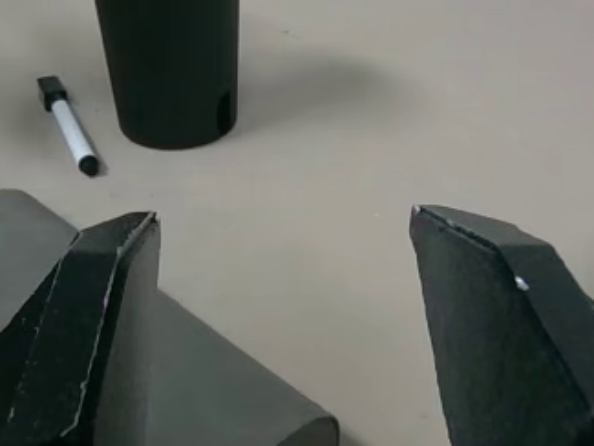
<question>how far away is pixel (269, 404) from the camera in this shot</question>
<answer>6.4in, roughly.</answer>
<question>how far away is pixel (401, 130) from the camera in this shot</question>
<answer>13.4in, roughly.</answer>
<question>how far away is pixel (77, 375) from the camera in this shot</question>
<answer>2.5in, roughly.</answer>
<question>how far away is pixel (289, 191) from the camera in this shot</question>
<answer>11.6in, roughly.</answer>
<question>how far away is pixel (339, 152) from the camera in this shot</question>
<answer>12.7in, roughly.</answer>
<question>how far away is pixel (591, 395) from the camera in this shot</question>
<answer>2.7in, roughly.</answer>
